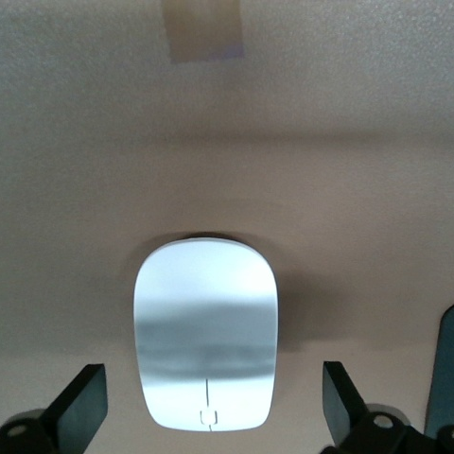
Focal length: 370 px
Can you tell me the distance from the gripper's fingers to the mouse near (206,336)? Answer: 18 mm
